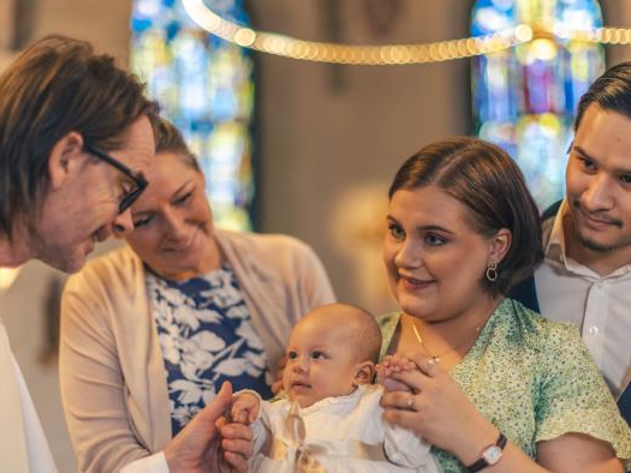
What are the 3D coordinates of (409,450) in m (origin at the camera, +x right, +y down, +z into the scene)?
(0.20, 0.46, 2.40)

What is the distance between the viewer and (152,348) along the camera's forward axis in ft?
10.0

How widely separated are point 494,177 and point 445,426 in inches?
24.2

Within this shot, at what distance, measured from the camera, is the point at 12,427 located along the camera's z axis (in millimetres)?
2270

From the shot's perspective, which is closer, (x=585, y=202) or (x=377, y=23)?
(x=585, y=202)

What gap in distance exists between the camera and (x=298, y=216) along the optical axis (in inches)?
385

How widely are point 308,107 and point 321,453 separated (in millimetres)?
7601

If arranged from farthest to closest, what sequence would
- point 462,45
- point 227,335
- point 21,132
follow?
point 462,45 > point 227,335 > point 21,132

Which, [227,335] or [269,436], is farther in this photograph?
[227,335]

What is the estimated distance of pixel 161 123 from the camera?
3150mm

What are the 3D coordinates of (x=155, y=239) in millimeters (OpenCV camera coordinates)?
(-447, 8, 3085)

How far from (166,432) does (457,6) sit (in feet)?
24.0

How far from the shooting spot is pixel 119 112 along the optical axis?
2330 mm

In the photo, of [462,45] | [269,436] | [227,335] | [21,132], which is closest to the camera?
[21,132]

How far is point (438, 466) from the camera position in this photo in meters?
2.44

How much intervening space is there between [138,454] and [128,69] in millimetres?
1056

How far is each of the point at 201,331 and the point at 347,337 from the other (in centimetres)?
66

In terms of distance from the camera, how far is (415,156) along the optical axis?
8.75 ft

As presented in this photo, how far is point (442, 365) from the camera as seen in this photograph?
2.62 metres

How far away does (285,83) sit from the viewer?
32.4ft

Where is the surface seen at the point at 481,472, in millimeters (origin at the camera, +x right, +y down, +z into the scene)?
(347, 495, 2322)

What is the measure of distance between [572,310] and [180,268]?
1.11m
